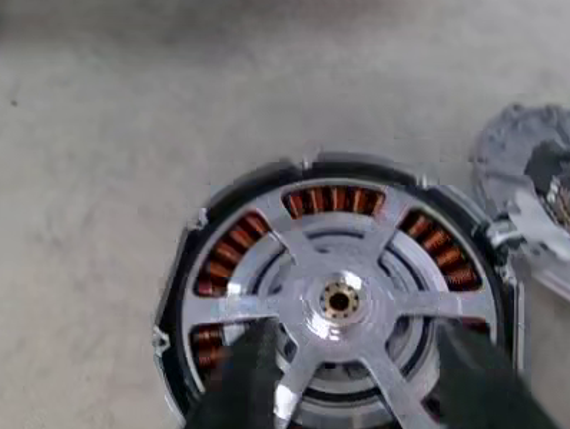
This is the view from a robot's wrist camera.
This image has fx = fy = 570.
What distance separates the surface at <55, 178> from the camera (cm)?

It's about 19.3 centimetres away.

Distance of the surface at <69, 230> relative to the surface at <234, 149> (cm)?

~6.1 centimetres

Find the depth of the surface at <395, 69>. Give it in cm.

It's roughly 21.8 centimetres from the lens.

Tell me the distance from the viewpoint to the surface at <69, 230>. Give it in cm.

The surface at <69, 230> sits about 18.3 centimetres away.

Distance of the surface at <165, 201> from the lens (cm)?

18.9 centimetres or so.

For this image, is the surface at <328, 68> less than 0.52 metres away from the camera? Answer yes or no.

Yes.

